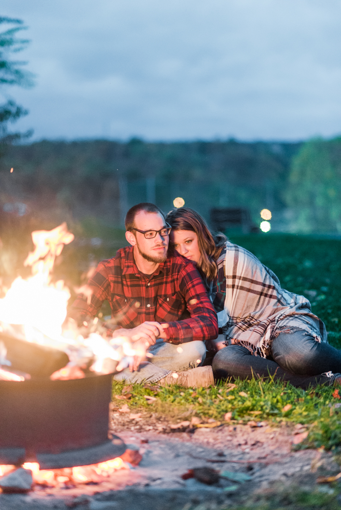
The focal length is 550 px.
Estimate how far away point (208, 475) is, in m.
3.02
